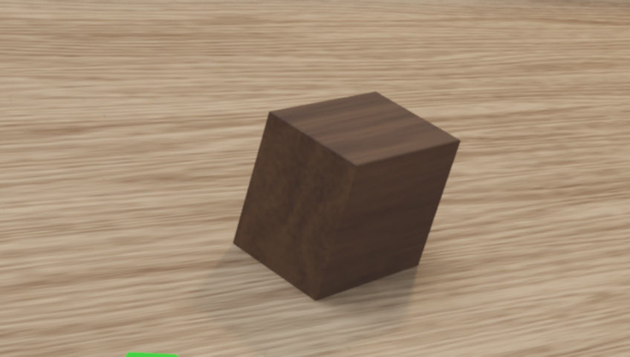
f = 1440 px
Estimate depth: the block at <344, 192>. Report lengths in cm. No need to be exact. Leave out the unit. 62
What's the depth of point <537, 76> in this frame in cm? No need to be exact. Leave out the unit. 101
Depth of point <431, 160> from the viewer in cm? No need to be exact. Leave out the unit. 66
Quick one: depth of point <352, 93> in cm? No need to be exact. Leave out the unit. 89
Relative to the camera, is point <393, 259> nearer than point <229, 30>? Yes.
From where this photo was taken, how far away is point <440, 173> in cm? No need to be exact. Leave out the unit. 67
